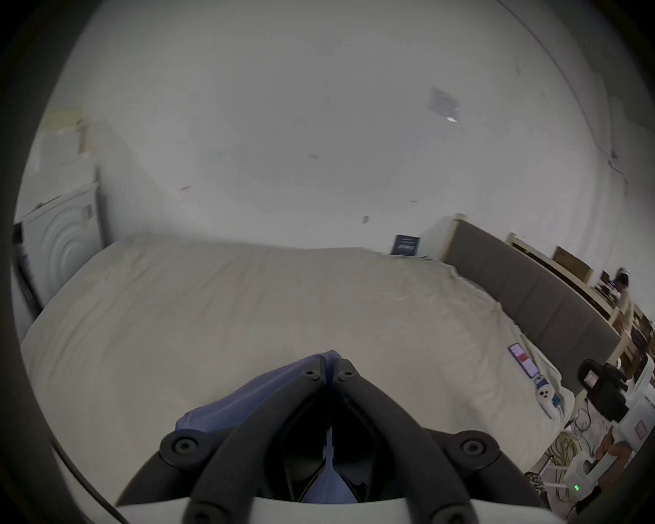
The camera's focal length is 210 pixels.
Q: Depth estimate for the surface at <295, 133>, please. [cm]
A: 86.0 cm
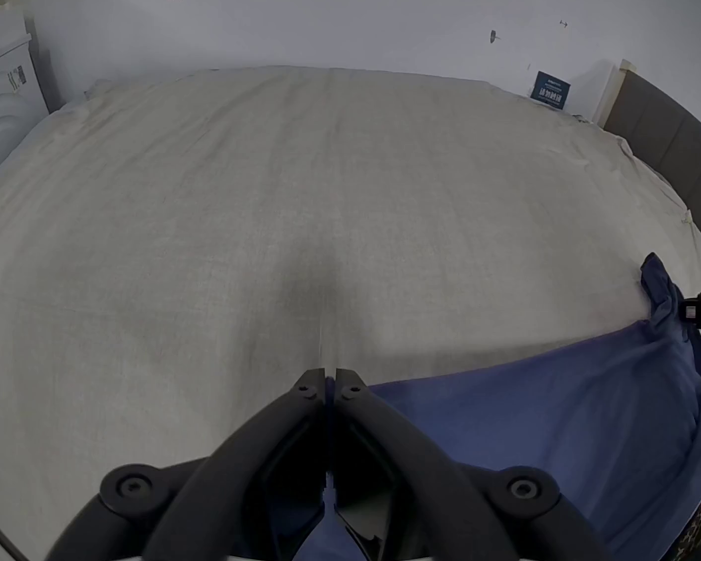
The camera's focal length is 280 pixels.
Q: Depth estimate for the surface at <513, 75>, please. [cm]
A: 67.5 cm
